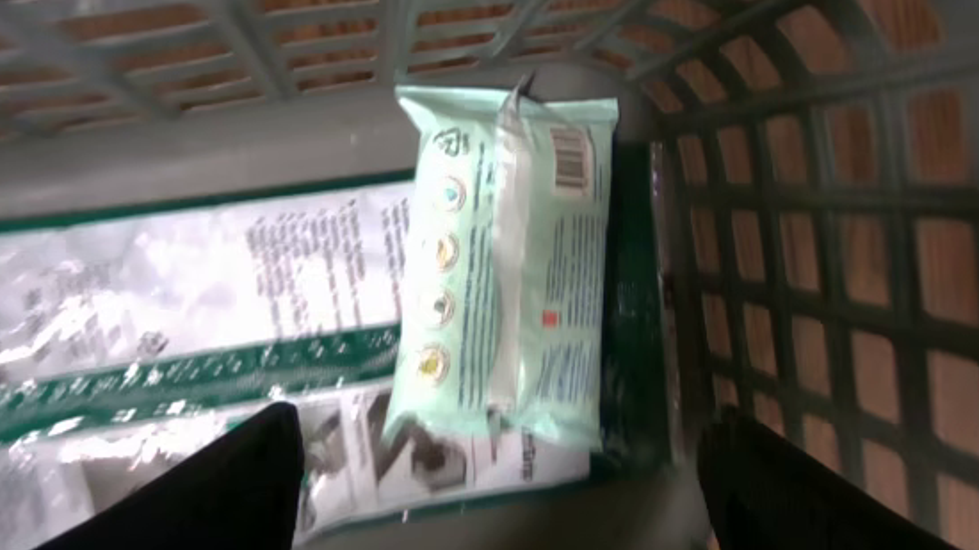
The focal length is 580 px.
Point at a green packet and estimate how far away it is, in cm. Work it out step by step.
Location: (502, 285)
Endpoints: (489, 428), (507, 94)
Size in the image = sqrt((507 - 489)^2 + (428 - 94)^2) = 334 px
Real size: about 12.0 cm
Distance from the camera = focal length * real size / size in the image = 580 * 12.0 / 334 = 20.8 cm
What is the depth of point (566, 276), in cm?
20.9
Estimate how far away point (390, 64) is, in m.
0.181
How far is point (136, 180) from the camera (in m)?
0.194
